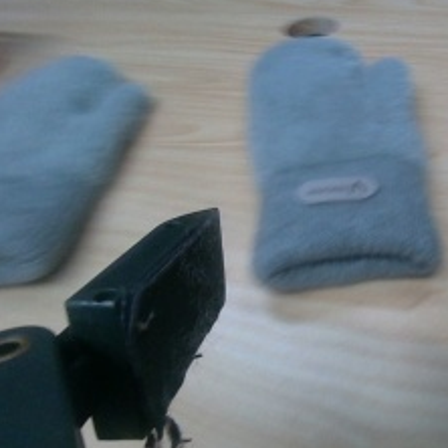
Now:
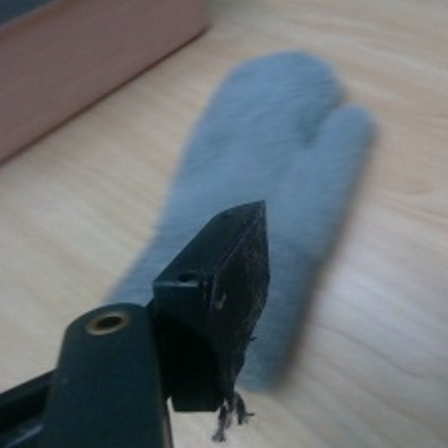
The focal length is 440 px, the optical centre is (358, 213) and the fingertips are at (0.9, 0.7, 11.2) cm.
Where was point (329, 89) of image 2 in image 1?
[106, 78]
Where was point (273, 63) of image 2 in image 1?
[53, 66]
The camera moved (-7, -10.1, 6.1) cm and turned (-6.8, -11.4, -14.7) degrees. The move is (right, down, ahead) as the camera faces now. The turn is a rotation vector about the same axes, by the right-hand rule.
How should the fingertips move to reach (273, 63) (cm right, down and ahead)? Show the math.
Match in image 1: (53, 66)
Lens distortion: small
Without the rotation = (53, 66) rotated by (6.8, 11.4, 14.7) degrees = (204, -36)
Shift in y = -36 - 63 = -99 px
Pixels from centre = -36 - 213 = -249 px
Depth = (focal length * move down - pixels from centre * move ahead) / shift = (440 * (-10.1) - (-249) * 6.1) / (-99) = (-4444 - (-1518.9)) / (-99) = -2925.1 / (-99) = 29.5 cm
Right of the camera = (x - centre x) * depth / focal length = (273 - 358) * 29.5 / 440 = -5.7 cm
Down from the camera = (y - centre y) * depth / focal length = (63 - 213) * 29.5 / 440 = -10.1 cm
From the fingertips = (right, down, depth) - fingertips = (-5.7, -10.1, 29.5) - (0.9, 0.7, 11.2) = (-6.6, -10.8, 18.3) cm
Between the fingers? no
